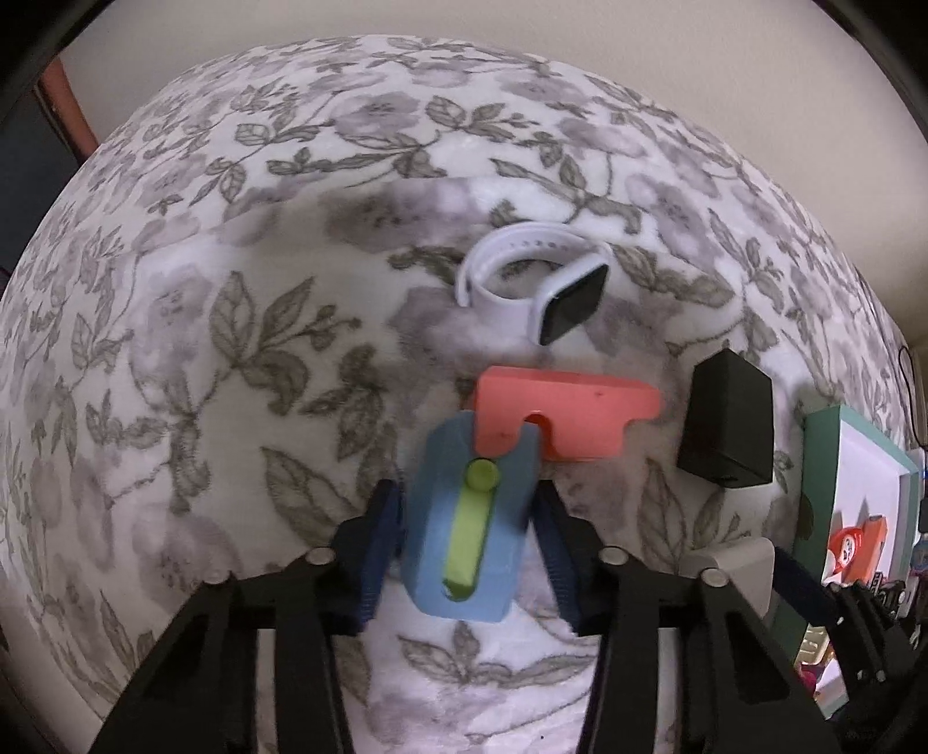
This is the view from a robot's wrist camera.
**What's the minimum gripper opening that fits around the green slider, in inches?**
0.4 in

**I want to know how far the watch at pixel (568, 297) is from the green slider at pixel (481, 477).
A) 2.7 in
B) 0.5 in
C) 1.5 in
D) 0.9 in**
A) 2.7 in

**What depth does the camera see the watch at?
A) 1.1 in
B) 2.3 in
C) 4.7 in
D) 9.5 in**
C) 4.7 in

